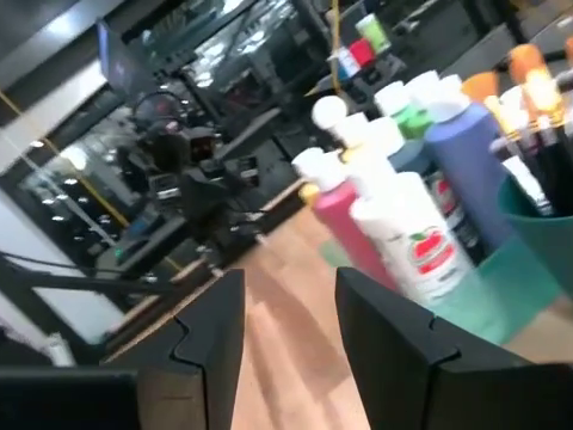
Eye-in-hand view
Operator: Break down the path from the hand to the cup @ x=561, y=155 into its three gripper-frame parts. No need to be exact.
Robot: Approximately 170 mm to the right, 8 mm up and 132 mm forward.
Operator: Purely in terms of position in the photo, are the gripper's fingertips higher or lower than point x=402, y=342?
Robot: In the photo, the gripper's fingertips appear higher than point x=402, y=342.
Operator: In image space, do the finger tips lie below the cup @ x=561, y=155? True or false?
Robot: True.
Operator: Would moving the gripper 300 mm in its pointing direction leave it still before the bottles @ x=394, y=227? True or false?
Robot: False
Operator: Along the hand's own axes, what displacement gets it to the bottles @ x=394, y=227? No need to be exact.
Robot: Measured from the fingertips in gripper coordinates, the bottles @ x=394, y=227 lie 74 mm to the right, 37 mm down and 130 mm forward.
